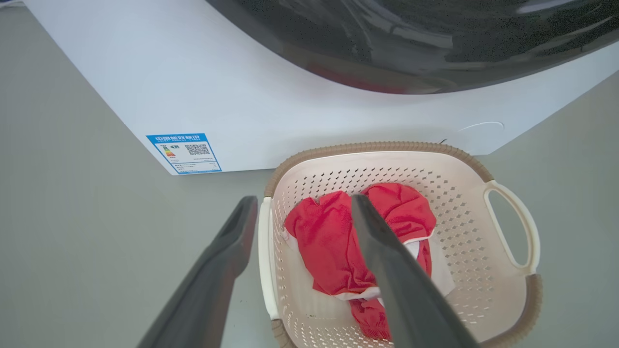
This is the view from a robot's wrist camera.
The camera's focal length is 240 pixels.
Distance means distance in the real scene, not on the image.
From point (231, 21) to point (519, 59) it is 0.257 m.
Measured from the camera, point (231, 21) is 0.164 m away.
From the camera's viewpoint, the farther of point (410, 22) and point (173, 230) is point (173, 230).
A string stretched from point (396, 213) to point (173, 230) would measure 0.327 m.
